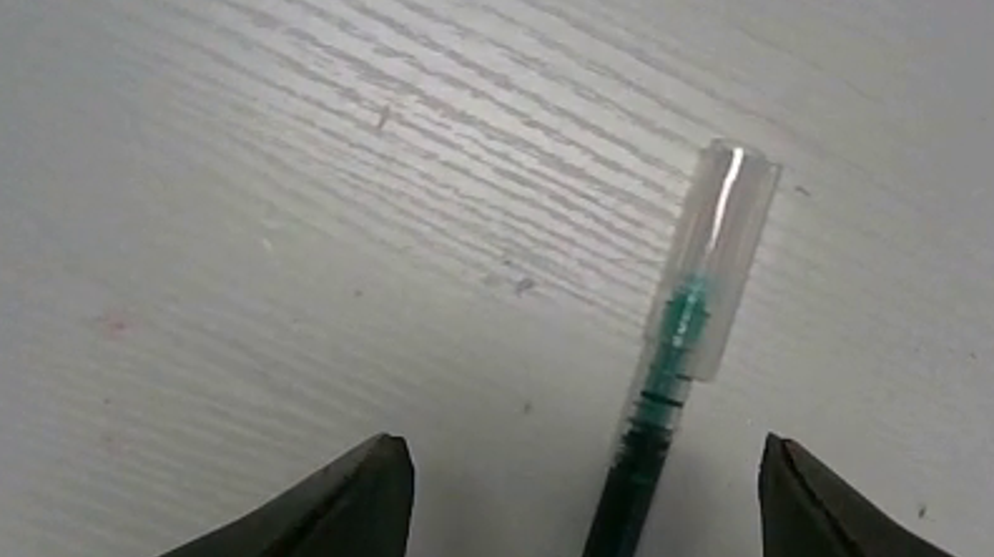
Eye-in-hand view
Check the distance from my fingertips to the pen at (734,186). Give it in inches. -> 2.7 inches
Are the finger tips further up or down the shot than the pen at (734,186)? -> down
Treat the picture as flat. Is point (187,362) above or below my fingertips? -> above
